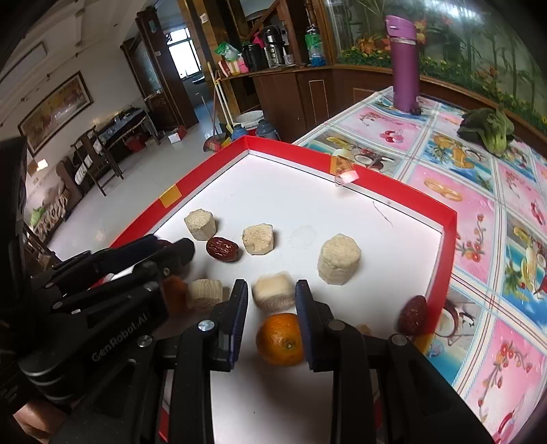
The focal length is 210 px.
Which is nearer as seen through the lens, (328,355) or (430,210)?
(328,355)

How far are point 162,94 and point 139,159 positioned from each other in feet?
4.02

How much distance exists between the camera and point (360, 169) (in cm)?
17.9

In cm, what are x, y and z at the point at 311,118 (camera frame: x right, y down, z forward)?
(28.7, -79.6, 131.9)

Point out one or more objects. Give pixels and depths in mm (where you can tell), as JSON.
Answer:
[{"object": "soft cake", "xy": [274, 292], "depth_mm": 113}, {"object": "orange", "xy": [279, 340], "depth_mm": 99}, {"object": "flowered cloth", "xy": [479, 191]}]

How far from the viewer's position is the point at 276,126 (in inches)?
61.11

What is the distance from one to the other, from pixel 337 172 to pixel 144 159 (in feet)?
10.98

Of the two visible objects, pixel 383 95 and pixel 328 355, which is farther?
pixel 383 95

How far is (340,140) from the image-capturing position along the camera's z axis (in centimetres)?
26.9

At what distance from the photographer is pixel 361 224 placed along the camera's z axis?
0.17m

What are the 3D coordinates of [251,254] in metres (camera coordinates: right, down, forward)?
(-0.015, 0.019, 0.168)

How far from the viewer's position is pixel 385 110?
33.7 centimetres

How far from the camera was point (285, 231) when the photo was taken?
0.591 ft

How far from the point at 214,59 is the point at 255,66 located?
0.54 m

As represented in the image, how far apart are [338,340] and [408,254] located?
11.5 cm

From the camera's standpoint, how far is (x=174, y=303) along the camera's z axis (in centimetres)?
13.2

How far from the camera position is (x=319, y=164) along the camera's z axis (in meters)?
0.21
